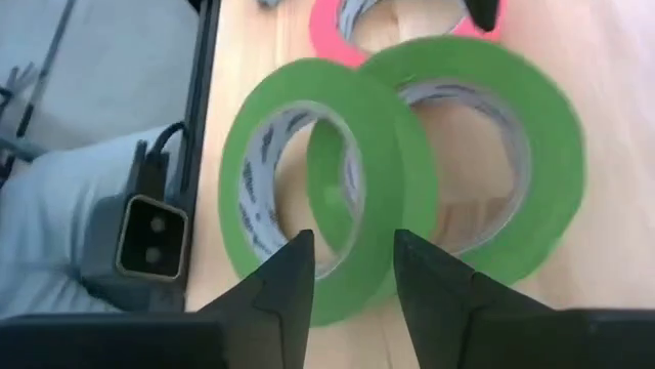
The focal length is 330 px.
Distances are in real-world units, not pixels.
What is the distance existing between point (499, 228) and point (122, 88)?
73.74 inches

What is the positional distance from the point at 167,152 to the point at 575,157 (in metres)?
0.240

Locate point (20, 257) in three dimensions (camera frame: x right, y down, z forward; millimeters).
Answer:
(-496, 117, 537)

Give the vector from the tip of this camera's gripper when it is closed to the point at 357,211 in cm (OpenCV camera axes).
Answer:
(0.2, -0.9, 1.7)

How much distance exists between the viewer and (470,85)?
0.150 metres

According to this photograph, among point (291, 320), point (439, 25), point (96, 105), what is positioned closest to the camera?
point (291, 320)

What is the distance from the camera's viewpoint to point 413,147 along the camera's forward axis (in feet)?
0.401

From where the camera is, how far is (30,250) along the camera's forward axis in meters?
0.539

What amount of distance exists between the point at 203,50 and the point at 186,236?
0.167m

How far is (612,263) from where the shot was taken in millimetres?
149

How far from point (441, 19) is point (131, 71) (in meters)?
1.809

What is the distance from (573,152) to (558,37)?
10.4cm

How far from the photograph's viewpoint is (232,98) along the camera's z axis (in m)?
0.256

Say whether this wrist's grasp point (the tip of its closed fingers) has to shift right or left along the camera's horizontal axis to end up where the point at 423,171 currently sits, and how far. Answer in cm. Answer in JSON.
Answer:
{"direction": "right", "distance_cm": 2.6}

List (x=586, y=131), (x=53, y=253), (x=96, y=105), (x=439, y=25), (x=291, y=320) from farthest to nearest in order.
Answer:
1. (x=96, y=105)
2. (x=53, y=253)
3. (x=439, y=25)
4. (x=586, y=131)
5. (x=291, y=320)

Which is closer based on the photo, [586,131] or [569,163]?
[569,163]

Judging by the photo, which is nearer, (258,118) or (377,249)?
(377,249)

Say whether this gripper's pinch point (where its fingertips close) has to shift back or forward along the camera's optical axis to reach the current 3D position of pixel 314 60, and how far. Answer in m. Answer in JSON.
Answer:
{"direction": "forward", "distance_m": 0.035}

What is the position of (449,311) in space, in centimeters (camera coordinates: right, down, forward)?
(2.6, 2.6, 6.8)

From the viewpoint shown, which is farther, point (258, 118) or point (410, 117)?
point (258, 118)

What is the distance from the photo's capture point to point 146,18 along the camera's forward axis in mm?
1757

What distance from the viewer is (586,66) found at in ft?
0.601

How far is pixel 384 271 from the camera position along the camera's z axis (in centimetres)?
11.8

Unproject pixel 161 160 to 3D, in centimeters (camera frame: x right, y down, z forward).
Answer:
(-11.1, -1.7, 22.4)

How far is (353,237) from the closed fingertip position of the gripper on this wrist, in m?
0.018

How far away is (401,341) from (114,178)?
0.538m

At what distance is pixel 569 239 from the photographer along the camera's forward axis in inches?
6.19
